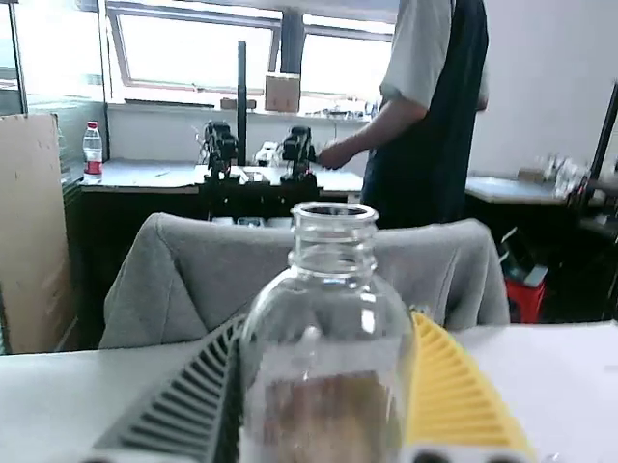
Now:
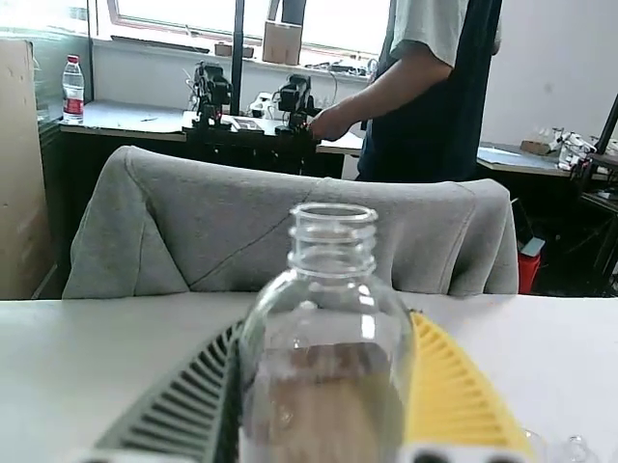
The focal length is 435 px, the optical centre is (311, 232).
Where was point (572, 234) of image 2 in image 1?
[575, 260]
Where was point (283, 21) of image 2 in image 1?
[282, 72]
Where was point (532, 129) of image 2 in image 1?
[527, 157]
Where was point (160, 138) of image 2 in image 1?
[174, 192]
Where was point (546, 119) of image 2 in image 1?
[540, 149]
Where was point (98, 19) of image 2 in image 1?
[111, 84]
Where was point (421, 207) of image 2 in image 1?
[411, 252]
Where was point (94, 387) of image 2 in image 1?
hidden
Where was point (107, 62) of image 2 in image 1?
[121, 123]
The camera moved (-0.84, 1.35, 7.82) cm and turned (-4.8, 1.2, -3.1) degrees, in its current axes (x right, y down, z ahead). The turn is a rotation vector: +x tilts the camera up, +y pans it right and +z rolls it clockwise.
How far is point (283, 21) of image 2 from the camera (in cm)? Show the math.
Same point in image 1: (282, 72)
Lens distortion: small
With the camera's turn undone = (282, 72) rotated by (4.8, -1.2, 3.1) degrees = (282, 27)
Disparity in y = 27 - 21 = 6 px, too small to triangulate
Depth by eye ≈ 243.9 cm
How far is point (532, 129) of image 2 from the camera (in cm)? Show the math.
Same point in image 1: (527, 157)
Lens distortion: small
With the camera's turn undone = (527, 157) rotated by (4.8, -1.2, 3.1) degrees = (524, 132)
Disparity in x = 524 - 532 = -8 px, too small to triangulate
Depth by eye ≈ 284.8 cm
